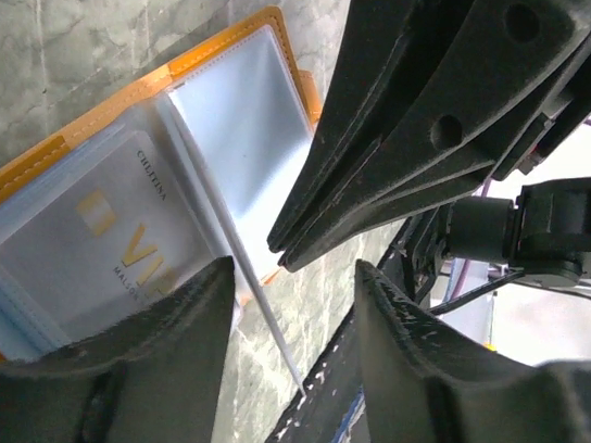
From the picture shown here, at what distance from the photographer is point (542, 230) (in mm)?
377

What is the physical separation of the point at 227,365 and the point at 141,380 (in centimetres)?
14.3

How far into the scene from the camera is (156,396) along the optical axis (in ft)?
0.249

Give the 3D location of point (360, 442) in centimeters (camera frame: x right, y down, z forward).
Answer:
(4.7, 15.9, 33.7)

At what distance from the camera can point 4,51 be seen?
0.383ft

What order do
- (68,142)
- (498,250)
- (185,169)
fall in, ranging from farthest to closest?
(498,250) > (185,169) > (68,142)

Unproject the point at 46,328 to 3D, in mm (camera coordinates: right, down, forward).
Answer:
(-64, 27, 122)

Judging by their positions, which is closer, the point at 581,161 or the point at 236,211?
the point at 236,211

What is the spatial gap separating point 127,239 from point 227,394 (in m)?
0.101

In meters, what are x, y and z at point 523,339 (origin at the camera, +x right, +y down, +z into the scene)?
(0.534, 0.276, 1.079)

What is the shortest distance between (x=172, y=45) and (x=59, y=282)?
3.41 inches

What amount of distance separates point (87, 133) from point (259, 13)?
0.095 metres

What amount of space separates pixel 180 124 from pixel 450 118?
90 millimetres

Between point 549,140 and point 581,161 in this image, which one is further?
point 581,161

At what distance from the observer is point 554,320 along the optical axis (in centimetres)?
101.2

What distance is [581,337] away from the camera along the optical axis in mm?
1006

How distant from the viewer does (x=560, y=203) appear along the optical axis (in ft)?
1.226

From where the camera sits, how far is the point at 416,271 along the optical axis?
0.393 meters

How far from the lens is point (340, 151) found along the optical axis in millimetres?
136

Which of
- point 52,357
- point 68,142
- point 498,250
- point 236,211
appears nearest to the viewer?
point 52,357

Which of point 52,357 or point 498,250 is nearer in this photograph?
point 52,357

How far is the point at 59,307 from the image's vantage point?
0.125 metres

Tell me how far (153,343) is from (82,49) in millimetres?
93
